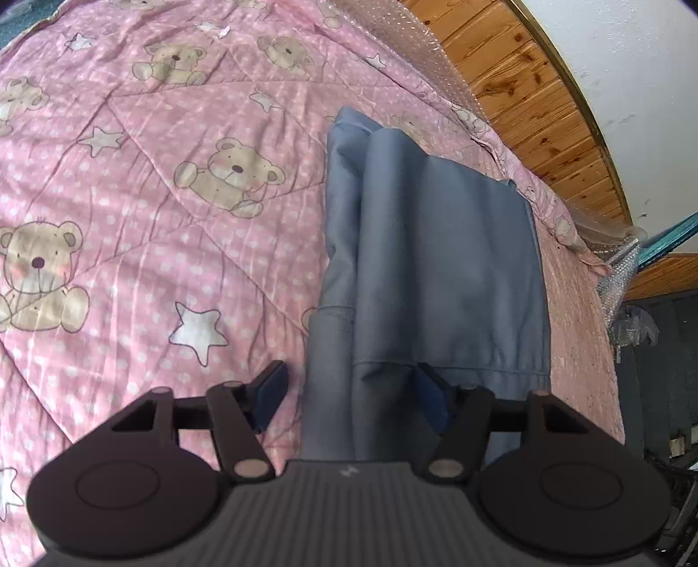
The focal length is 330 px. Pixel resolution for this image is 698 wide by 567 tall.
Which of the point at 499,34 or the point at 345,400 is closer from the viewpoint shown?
the point at 345,400

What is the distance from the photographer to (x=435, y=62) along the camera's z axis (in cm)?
35.8

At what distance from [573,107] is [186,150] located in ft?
1.97

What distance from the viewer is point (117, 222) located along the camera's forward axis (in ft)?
0.43

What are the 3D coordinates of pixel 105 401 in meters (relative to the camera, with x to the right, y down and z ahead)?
(-0.101, 0.047, 0.103)

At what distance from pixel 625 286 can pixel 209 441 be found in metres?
1.20

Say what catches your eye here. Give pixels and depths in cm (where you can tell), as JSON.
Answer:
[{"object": "pink teddy-bear quilt", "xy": [150, 217], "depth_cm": 14.4}, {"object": "grey-blue garment", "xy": [440, 252]}, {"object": "wooden panel", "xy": [534, 86], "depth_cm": 40.0}]

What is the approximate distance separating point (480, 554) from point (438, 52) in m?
0.47

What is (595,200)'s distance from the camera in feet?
2.13

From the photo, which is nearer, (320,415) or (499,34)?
(320,415)

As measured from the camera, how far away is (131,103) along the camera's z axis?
0.503ft

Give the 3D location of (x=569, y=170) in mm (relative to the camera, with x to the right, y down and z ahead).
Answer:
(475, -252, 568)

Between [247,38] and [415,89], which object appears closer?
[247,38]

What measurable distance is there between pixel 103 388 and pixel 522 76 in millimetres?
594

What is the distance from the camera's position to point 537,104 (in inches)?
17.06

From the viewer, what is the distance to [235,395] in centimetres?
9.3

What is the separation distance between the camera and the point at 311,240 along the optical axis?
20.1cm

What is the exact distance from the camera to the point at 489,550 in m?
0.04
